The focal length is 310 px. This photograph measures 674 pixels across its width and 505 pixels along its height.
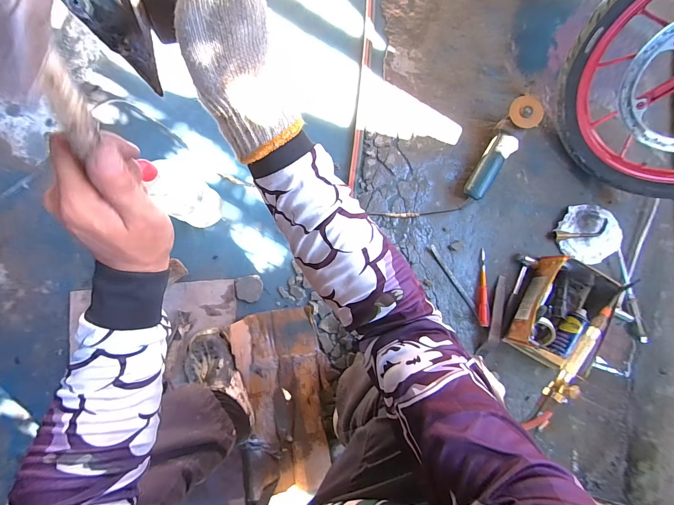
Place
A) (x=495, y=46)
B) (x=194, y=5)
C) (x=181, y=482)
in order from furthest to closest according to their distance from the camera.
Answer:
(x=495, y=46) → (x=181, y=482) → (x=194, y=5)

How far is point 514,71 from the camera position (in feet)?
2.87

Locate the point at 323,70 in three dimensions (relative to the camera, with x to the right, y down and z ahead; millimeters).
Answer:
(-35, -498, 840)

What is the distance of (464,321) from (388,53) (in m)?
0.76

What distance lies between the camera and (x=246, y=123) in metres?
0.22

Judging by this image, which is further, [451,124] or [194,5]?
[451,124]

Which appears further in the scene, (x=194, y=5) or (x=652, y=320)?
(x=652, y=320)

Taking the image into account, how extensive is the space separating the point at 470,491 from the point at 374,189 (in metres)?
0.68

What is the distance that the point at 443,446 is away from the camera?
227mm

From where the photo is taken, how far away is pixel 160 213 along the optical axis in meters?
0.25

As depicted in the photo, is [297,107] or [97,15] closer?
[97,15]

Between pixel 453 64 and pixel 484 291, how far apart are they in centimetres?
64.1

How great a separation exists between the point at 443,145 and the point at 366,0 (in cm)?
46.3

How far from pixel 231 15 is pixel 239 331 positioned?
623mm

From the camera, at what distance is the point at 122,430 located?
285mm

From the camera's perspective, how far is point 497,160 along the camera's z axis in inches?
30.69

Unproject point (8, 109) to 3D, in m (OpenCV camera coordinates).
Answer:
(-0.771, -0.336, 0.744)

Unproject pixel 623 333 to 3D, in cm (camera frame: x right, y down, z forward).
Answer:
(85.1, 24.0, 89.0)

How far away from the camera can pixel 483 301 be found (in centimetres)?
79.8

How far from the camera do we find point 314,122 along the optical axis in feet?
2.75

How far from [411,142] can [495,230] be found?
33.3 centimetres

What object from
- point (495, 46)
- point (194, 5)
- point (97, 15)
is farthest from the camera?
point (495, 46)

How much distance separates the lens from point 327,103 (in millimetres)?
836
